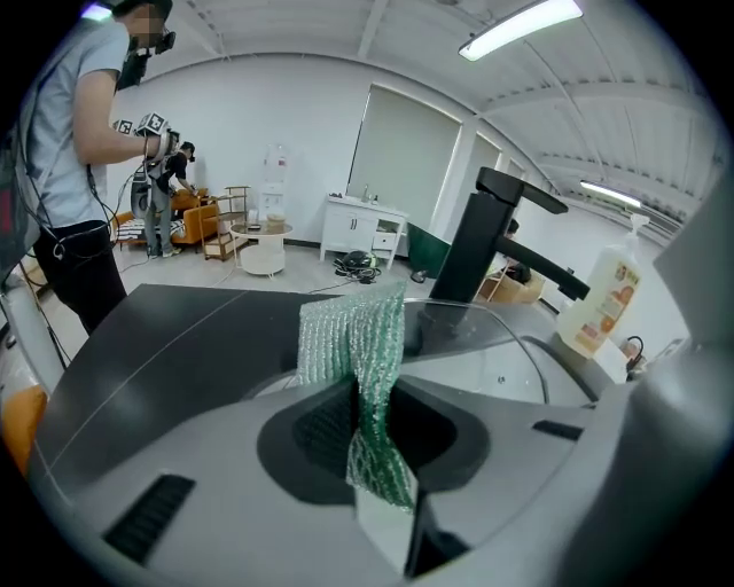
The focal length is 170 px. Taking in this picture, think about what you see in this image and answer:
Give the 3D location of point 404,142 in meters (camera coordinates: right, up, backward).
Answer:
(0.519, 2.106, -1.980)

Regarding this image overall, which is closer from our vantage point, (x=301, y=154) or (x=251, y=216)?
(x=251, y=216)

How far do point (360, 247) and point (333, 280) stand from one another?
2.073ft

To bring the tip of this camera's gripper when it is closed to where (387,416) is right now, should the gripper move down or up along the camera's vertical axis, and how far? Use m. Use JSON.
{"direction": "down", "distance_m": 0.020}

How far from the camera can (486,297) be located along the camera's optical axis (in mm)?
2272

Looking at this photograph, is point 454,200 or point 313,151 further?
point 454,200

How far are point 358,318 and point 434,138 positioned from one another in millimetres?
3147

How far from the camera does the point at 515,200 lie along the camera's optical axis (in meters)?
0.122

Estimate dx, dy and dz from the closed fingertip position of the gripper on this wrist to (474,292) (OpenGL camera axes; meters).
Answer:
(0.110, 0.051, -0.064)

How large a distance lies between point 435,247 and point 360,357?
7.408 feet

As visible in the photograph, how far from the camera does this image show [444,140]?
202.6 centimetres

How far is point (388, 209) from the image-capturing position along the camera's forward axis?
1.947m

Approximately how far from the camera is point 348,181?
2074 mm

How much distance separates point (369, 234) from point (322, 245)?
23.22 inches

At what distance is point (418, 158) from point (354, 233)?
60.86 inches

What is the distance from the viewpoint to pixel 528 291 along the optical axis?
1936 mm

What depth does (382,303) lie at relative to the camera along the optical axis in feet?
0.322

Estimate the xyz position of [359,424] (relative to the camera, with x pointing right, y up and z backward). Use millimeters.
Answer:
(-5, -83, -92)

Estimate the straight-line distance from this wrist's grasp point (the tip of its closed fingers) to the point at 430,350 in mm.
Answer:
76

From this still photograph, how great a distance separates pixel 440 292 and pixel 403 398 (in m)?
0.141

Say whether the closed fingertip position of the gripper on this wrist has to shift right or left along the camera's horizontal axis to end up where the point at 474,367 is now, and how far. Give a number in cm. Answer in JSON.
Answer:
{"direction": "right", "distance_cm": 11.6}

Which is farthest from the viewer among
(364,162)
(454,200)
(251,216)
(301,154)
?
(454,200)

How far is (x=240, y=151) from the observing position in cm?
147.1

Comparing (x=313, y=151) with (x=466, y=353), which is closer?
(x=466, y=353)

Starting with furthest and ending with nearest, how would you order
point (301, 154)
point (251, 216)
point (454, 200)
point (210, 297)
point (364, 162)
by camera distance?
point (454, 200) > point (364, 162) > point (301, 154) > point (251, 216) > point (210, 297)

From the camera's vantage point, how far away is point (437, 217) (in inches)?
104.43

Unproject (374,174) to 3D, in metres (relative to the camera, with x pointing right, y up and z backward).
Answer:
(0.096, 1.633, -2.157)
